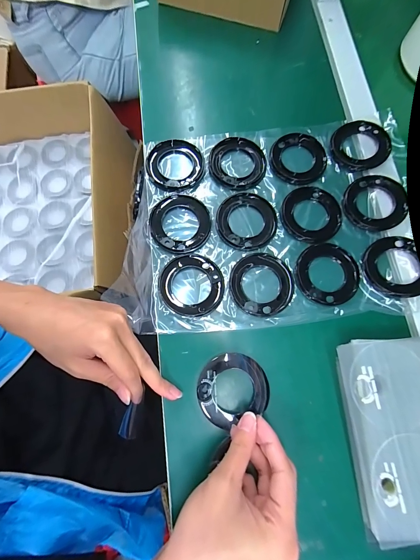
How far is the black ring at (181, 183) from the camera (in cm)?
35.2
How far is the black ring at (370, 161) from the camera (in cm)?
36.1
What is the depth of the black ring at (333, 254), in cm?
32.3
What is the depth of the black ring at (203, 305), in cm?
31.6
